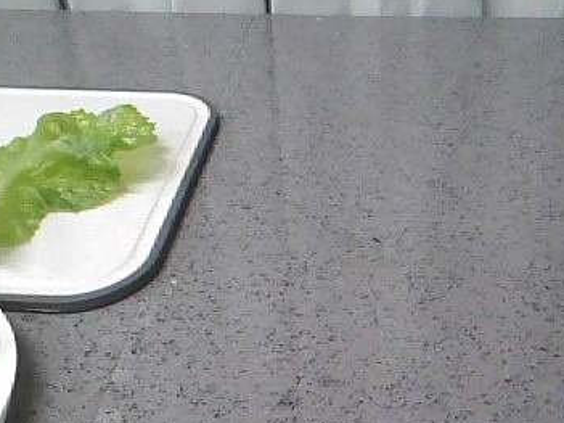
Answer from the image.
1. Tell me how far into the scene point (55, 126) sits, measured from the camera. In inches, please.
Maybe 21.0in.
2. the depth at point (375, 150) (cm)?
It's roughly 54.2cm from the lens.
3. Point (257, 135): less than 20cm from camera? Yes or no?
no
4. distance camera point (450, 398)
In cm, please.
35.3cm.
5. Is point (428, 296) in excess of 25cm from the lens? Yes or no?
yes
